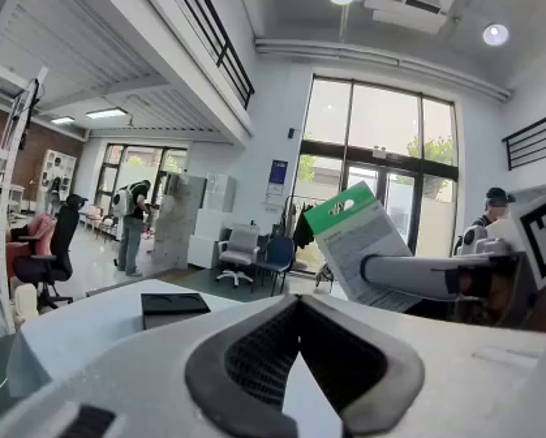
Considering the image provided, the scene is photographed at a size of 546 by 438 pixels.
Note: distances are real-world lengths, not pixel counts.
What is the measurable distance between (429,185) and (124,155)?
8.009 meters

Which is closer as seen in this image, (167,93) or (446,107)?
(167,93)

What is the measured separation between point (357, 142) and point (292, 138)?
1414mm

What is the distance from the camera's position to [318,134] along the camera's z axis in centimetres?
387.2

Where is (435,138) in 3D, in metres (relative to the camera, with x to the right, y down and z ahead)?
(3.747, -1.813, 3.410)

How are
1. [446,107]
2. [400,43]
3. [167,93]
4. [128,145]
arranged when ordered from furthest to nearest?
[128,145] → [446,107] → [400,43] → [167,93]

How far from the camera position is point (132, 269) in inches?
123.39

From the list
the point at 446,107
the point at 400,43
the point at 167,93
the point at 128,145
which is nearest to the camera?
the point at 167,93

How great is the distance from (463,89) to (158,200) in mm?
8243

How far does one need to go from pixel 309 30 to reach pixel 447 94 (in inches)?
148.71

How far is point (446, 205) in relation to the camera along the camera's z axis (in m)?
3.367

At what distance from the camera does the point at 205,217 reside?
11.705 ft

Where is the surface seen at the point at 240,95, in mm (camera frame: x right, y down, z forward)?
(-721, -2493, 3578)

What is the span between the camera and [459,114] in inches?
121.49

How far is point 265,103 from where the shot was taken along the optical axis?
3.871 metres

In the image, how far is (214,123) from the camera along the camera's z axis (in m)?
2.927

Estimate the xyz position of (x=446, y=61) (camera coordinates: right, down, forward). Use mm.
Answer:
(3978, -3643, 2679)

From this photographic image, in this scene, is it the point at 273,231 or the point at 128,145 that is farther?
the point at 128,145

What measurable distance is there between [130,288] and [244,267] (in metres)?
2.819

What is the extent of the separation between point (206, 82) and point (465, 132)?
5369 millimetres

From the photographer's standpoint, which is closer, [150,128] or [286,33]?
[286,33]

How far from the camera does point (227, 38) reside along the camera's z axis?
97.01 inches

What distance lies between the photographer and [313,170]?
3893 mm
